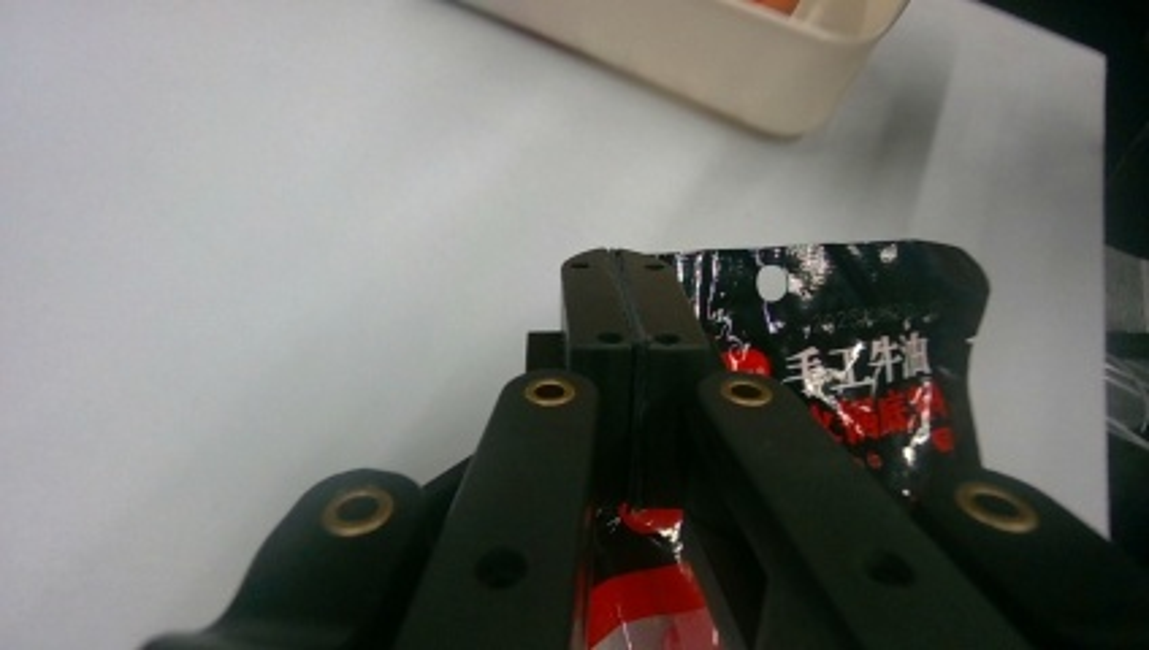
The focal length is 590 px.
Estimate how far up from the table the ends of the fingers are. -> approx. 6.8 centimetres
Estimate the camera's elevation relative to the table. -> approx. 15.3 centimetres
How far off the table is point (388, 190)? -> approx. 0.0 centimetres
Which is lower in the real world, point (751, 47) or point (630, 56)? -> point (630, 56)
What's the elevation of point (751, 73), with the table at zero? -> approx. 3.0 centimetres
